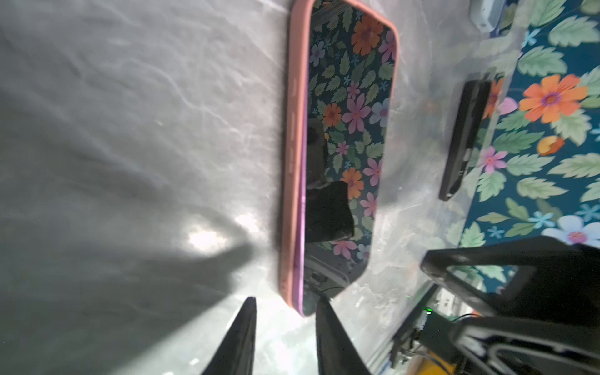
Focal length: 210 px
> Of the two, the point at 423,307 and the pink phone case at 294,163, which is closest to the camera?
It's the pink phone case at 294,163.
